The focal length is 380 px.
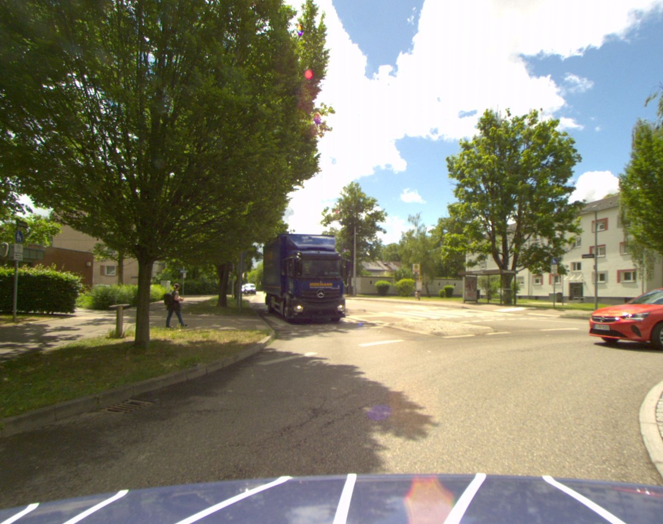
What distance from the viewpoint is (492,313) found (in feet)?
71.0

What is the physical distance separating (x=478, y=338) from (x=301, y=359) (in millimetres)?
6389

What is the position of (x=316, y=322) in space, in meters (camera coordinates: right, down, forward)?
(-0.60, 2.77, 17.16)

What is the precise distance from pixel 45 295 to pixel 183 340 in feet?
26.7

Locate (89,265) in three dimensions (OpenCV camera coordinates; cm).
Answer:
(-1816, 34, 3005)

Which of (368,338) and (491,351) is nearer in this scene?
(491,351)

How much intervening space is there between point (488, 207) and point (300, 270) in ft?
63.4

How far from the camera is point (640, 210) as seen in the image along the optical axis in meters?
15.2

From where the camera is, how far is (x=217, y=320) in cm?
1703

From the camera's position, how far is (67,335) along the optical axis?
11430mm

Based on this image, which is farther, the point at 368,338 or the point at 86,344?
the point at 368,338

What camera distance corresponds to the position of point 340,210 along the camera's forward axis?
52.2 meters

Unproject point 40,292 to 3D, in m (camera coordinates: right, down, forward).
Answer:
(-10.88, 1.20, 14.99)

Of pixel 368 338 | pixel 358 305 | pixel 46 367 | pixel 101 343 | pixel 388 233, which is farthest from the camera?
pixel 388 233

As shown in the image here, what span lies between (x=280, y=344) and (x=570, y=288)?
4339 cm

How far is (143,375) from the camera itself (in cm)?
677

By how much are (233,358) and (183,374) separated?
1507 mm

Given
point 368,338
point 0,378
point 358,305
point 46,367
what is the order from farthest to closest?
1. point 358,305
2. point 368,338
3. point 46,367
4. point 0,378

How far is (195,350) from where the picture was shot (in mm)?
9245

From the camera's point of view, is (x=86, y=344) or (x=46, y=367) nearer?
(x=46, y=367)

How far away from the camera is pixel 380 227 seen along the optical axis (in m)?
53.4

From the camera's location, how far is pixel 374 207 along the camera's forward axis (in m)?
52.5

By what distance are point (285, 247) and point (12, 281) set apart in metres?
10.3
